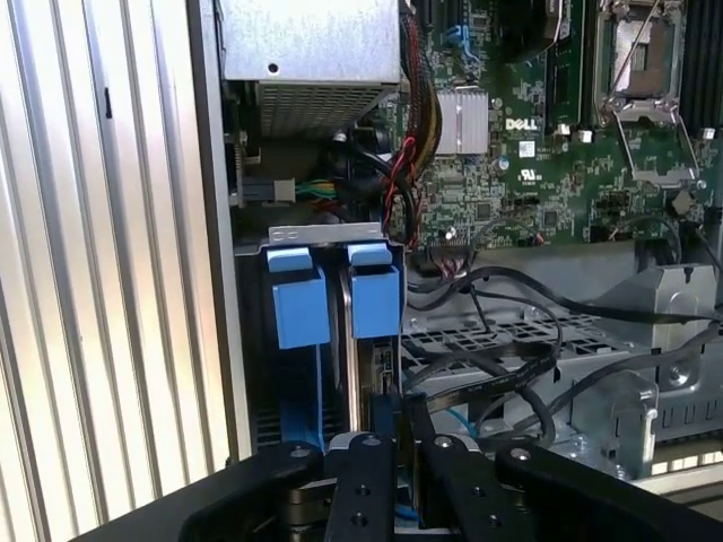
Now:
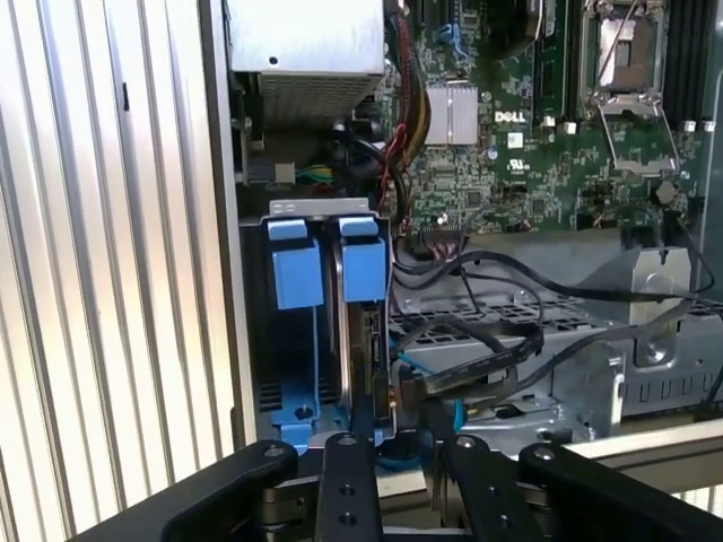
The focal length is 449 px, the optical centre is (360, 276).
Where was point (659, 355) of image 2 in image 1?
[682, 378]
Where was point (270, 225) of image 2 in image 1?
[270, 254]
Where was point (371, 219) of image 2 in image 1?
[384, 247]
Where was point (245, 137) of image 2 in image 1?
[240, 152]
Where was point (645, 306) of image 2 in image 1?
[669, 328]
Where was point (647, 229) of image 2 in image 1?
[662, 241]
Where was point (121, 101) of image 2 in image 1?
[103, 107]
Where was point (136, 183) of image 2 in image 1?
[120, 197]
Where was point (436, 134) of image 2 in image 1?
[445, 144]
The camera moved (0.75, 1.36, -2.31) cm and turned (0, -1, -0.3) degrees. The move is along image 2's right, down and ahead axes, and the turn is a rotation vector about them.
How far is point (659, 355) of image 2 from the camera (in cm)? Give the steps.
Same point in image 1: (682, 378)
Lens distortion: small
With the camera's turn undone = (682, 378) rotated by (0, 1, 0.3) degrees = (693, 381)
Disparity in x = 693 - 659 = 34 px
Pixels from centre = 693 - 360 = 333 px
Depth = (focal length × move right - pixels from centre × move ahead) / disparity = (449 × 0.75 - 333 × (-2.31)) / 34 = (336.75 - (-769.23)) / 34 = 1105.98 / 34 = 32.5 cm
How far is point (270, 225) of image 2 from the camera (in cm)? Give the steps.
Same point in image 1: (270, 254)
Lens distortion: small
With the camera's turn undone = (270, 254) rotated by (0, 1, 0.3) degrees = (278, 254)
Disparity in y = 254 - 225 = 29 px
Pixels from centre = 254 - 276 = -22 px
Depth = (focal length × move down - pixels from centre × move ahead) / disparity = (449 × 1.36 - (-22) × (-2.31)) / 29 = (610.64 - 50.82) / 29 = 559.82 / 29 = 19.3 cm
